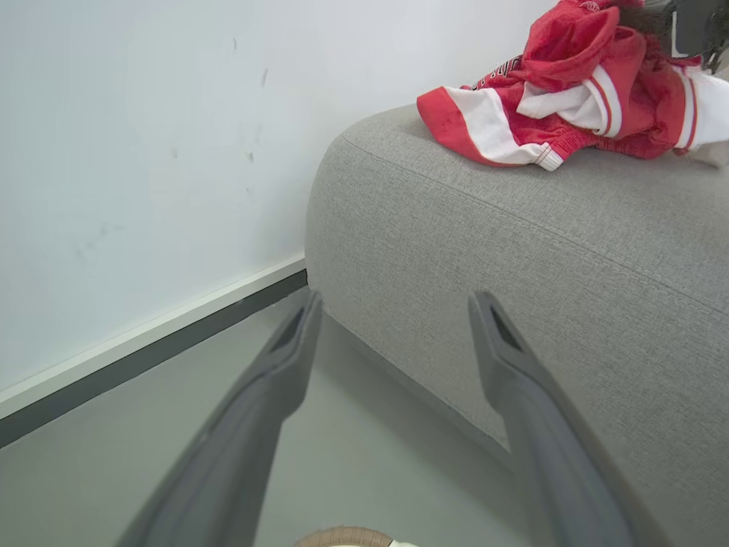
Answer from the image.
The point at (79,266) appears at a camera distance of 408 millimeters.
The point at (726,370) lies at roughly 214 millimeters from the camera.
The camera is separated from the point at (461,343) by 339 millimeters.
